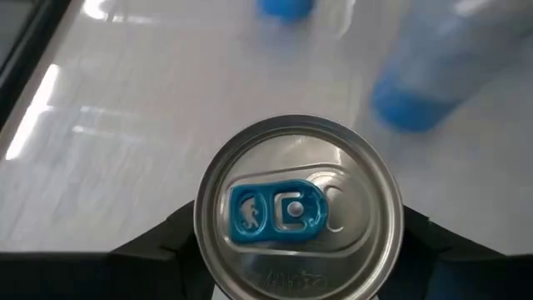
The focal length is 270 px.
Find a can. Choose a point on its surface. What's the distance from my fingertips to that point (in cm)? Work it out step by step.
Where the fingertips would meet: pixel (293, 199), depth ≈ 11.0 cm
Can: pixel (298, 208), depth ≈ 6.8 cm
Ahead = object depth − fingertip depth = 6.8 − 11.0 = -4.2 cm
Right of the fingertips ≈ -0.3 cm
Down from the fingertips ≈ -0.5 cm
Total distance = √(ahead² + right² + down²) = √((-4.2)² + (-0.3)² + (-0.5)²) = 4.2 cm
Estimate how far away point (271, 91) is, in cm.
25.9
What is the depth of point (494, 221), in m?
0.20
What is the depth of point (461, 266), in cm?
5.1
